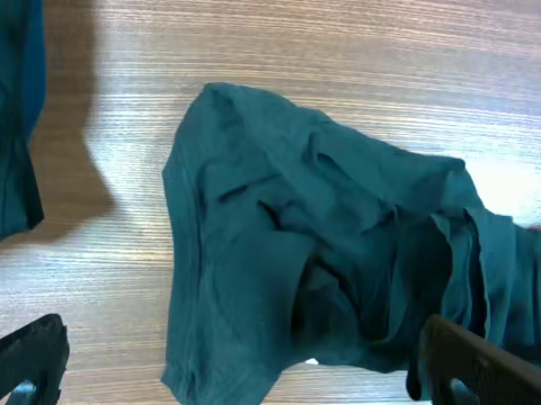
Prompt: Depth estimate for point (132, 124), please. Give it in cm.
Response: That's 29.0 cm.

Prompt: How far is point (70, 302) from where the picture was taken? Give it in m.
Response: It's about 0.287 m away.

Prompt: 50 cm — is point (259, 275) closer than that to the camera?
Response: Yes.

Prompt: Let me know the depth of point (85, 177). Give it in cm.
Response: Around 28.4 cm.

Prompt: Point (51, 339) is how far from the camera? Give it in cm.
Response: About 8.4 cm from the camera.

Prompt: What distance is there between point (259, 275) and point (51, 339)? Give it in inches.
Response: About 7.1 in.

